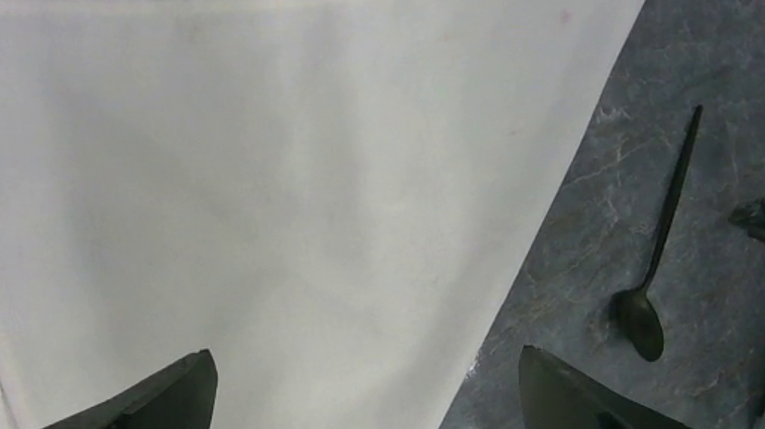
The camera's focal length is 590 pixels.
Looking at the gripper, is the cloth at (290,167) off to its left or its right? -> left
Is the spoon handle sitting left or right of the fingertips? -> right
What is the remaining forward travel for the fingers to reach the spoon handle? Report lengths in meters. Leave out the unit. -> 0.272
